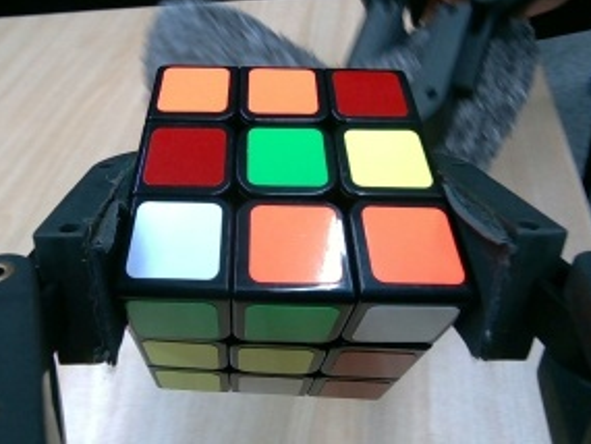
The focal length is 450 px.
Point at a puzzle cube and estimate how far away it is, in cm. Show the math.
Pixel: (287, 212)
Edges: (128, 228), (454, 236)
Size in pixels = sqrt((454 - 128)**2 + (236 - 228)**2) = 326 px
Physical size ~ 6.0 cm
Depth = focal length * physical size / size in pixels = 450 * 6.0 / 326 = 8.3 cm
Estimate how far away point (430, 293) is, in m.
0.077
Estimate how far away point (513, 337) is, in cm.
7.6
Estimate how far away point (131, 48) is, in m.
0.443
